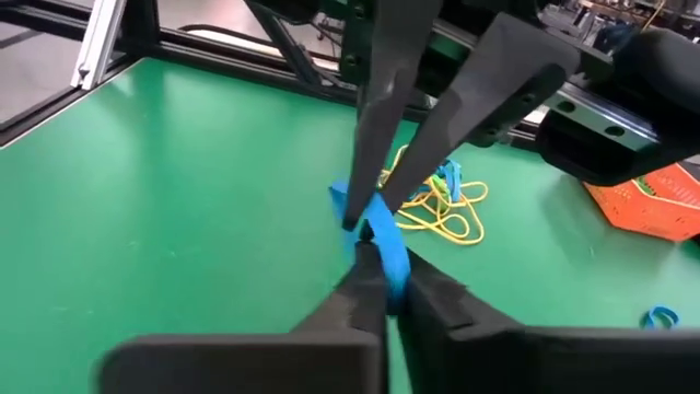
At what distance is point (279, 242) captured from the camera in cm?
27.5

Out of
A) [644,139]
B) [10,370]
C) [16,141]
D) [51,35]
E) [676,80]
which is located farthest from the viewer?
[51,35]

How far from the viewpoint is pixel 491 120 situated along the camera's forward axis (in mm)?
130

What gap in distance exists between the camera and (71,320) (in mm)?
196

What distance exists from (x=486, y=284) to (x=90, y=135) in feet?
1.220

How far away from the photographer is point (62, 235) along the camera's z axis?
23.4cm

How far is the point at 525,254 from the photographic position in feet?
1.113

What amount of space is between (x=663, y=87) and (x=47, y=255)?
12.55 inches

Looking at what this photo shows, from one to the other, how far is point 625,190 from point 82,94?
58.1cm

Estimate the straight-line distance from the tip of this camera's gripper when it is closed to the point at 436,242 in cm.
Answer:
22.1

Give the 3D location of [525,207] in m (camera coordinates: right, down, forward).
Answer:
(0.195, 0.009, 0.404)

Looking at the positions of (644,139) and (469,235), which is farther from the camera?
(469,235)

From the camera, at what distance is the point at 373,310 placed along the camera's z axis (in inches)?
2.60

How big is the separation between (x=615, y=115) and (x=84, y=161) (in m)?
0.357

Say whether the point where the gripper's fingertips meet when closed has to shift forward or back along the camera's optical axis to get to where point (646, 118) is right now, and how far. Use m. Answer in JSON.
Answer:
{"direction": "forward", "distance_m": 0.022}

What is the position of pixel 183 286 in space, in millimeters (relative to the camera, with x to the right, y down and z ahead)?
(-111, 56, 228)

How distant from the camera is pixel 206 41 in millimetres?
468

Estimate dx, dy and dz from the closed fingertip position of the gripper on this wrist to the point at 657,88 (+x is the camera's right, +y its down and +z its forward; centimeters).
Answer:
(8.6, -5.4, 0.2)

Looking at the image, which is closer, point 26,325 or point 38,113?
point 26,325

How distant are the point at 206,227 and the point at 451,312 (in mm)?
242

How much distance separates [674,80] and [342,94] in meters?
0.398

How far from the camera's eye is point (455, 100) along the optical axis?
113 mm

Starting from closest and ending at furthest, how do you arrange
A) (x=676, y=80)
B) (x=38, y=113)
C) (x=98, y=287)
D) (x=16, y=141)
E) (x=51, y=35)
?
(x=676, y=80)
(x=98, y=287)
(x=16, y=141)
(x=38, y=113)
(x=51, y=35)

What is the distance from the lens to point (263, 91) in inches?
18.06

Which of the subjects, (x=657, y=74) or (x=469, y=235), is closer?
(x=657, y=74)

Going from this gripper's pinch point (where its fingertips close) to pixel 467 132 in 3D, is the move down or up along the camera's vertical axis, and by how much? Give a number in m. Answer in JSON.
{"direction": "up", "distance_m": 0.040}

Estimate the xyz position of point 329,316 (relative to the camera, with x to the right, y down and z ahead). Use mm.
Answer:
(-4, 21, 63)
